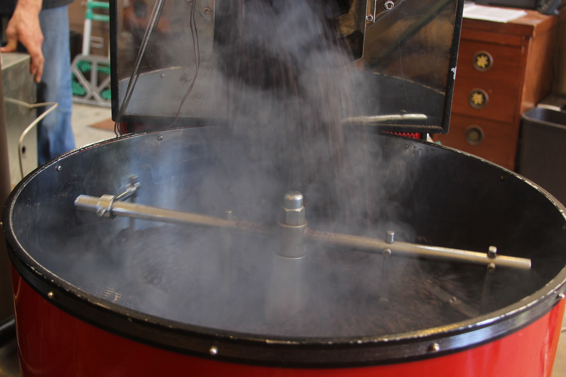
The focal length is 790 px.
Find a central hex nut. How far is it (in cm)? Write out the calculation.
Location: (292, 208)
Endpoints: (291, 224), (293, 191)
Size in the image = √((293 − 291)² + (224 − 191)²) = 33 px
Real size ≈ 5.1 cm
Distance from the camera = focal length × real size / size in the image = 790 × 5.1 / 33 = 122.1 cm
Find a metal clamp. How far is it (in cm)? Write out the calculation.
Location: (111, 199)
Endpoints: (96, 215), (138, 181)
Size in the image = √((138 − 96)² + (215 − 181)²) = 54 px
Real size ≈ 8.4 cm
Distance from the camera = focal length × real size / size in the image = 790 × 8.4 / 54 = 122.9 cm
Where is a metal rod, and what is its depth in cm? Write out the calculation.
Location: (309, 232)
Endpoints: (74, 202), (529, 266)
Size in the image = √((529 − 74)² + (266 − 202)²) = 459 px
Real size ≈ 70.3 cm
Distance from the camera = focal length × real size / size in the image = 790 × 70.3 / 459 = 121.0 cm
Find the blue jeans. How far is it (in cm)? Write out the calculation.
Location: (55, 86)
Endpoints: (54, 157), (56, 8)
Size in the image = √((56 − 54)² + (157 − 8)²) = 149 px
Real size ≈ 40.0 cm
Distance from the camera = focal length × real size / size in the image = 790 × 40.0 / 149 = 212.1 cm
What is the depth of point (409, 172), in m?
1.395
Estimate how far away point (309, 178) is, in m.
1.454
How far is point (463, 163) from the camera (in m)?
1.336
